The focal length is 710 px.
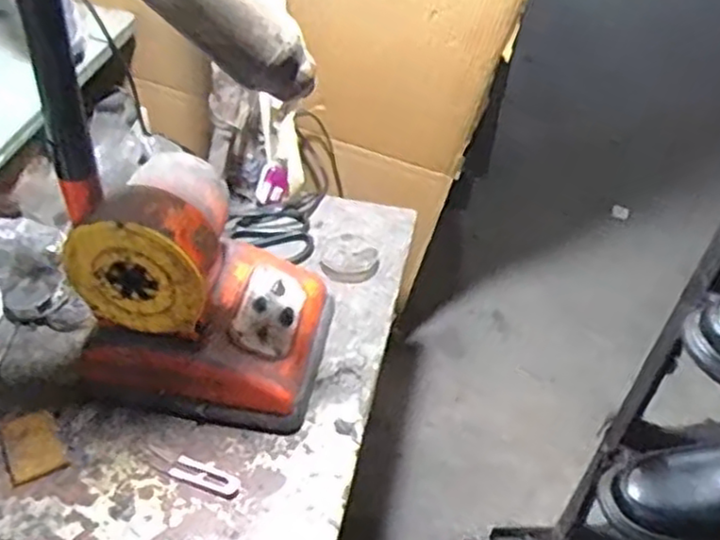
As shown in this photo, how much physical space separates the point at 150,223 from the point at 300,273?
0.233 m

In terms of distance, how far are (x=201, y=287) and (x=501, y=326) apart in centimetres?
82.6

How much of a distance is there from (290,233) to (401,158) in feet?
0.711

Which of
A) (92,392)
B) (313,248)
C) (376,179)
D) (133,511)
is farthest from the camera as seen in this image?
(376,179)

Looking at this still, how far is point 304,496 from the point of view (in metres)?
0.662

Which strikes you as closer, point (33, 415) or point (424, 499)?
point (33, 415)

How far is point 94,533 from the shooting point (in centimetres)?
62.5

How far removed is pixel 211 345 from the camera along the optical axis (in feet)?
2.222

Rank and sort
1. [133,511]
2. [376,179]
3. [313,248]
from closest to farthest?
[133,511], [313,248], [376,179]

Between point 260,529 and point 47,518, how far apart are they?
19.3cm

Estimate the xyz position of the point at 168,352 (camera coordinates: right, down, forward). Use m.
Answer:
(-0.187, 0.081, 0.683)

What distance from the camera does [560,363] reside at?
1305 mm

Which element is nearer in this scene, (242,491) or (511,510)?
(242,491)

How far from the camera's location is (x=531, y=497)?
1.109 m

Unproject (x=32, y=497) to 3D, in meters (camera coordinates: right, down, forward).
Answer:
(-0.303, 0.210, 0.644)

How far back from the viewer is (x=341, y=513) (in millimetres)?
656

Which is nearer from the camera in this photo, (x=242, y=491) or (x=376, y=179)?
(x=242, y=491)

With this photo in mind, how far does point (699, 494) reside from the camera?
65.4 centimetres

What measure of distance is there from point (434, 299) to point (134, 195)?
2.885 feet

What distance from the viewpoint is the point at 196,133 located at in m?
1.144

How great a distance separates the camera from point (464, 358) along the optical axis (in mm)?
1286

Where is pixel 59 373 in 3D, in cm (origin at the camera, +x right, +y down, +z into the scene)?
(-31.5, 10.9, 73.2)

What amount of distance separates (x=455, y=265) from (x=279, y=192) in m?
0.578
